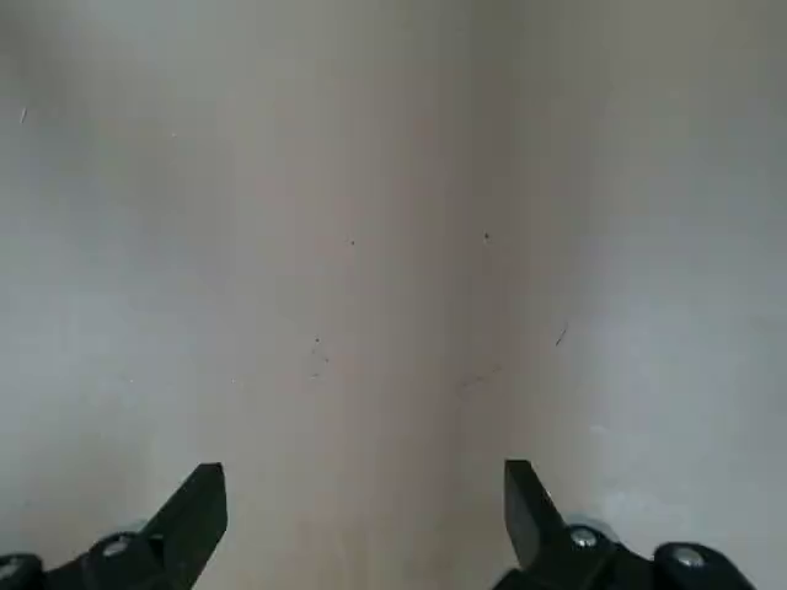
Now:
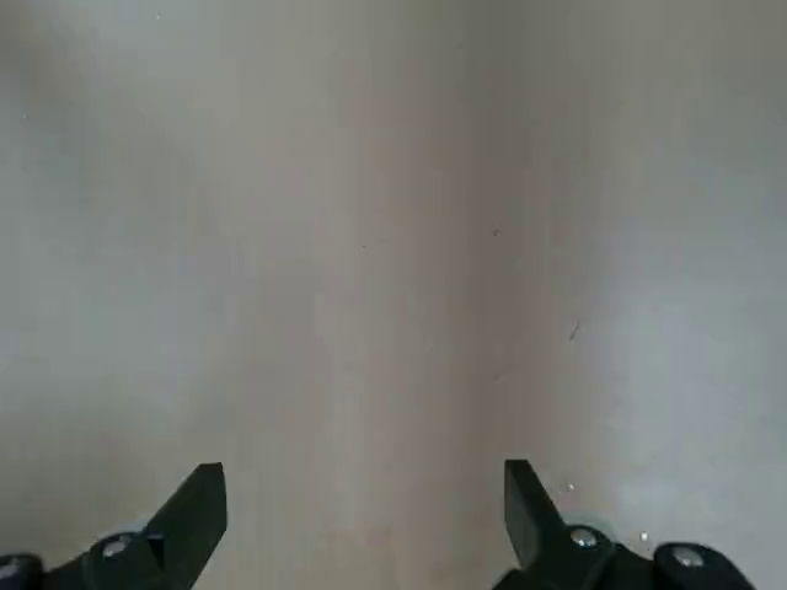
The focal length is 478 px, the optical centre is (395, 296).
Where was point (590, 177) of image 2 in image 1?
[585, 182]
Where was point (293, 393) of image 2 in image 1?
[277, 389]
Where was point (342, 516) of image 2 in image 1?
[323, 514]
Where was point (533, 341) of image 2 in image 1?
[521, 345]
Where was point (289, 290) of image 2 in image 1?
[277, 285]
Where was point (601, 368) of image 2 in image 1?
[589, 374]
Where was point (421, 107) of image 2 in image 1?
[417, 104]
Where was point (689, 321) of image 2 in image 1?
[678, 331]
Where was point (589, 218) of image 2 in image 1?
[583, 223]
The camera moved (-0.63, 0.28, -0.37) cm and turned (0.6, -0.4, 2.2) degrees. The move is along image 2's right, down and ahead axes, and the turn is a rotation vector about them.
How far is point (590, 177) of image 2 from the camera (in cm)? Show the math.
In image 1: (585, 182)
Lens distortion: small
Corrected for the turn = (585, 182) rotated by (-0.6, 0.4, -2.2) degrees = (584, 180)
Parallax in x = 584 − 590 = -6 px, too small to triangulate
Estimated depth ≈ 37.0 cm
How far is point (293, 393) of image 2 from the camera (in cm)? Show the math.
In image 1: (277, 389)
Lens distortion: small
Corrected for the turn = (277, 389) rotated by (-0.6, 0.4, -2.2) degrees = (284, 398)
Parallax in x = 284 − 293 = -9 px, too small to triangulate
Estimated depth ≈ 38.8 cm
